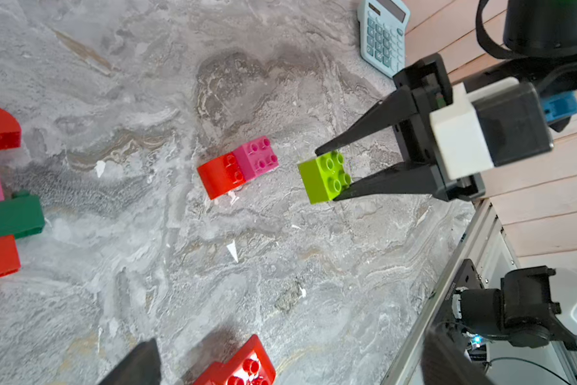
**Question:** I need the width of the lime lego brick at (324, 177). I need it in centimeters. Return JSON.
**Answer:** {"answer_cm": 3.3}

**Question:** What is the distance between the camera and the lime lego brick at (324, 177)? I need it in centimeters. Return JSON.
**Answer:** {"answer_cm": 24.7}

